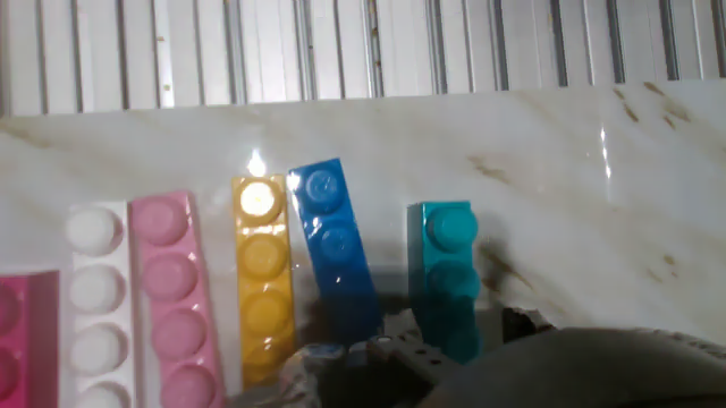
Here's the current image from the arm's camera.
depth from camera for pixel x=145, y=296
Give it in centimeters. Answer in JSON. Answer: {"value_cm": 26.0}
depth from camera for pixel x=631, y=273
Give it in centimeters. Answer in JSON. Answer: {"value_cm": 32.5}
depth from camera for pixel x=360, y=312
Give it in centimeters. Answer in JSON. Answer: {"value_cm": 24.5}
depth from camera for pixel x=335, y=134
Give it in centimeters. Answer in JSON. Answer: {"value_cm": 30.5}
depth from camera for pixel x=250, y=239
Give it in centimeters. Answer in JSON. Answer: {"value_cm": 25.2}
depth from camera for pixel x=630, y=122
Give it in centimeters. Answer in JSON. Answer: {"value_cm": 33.4}
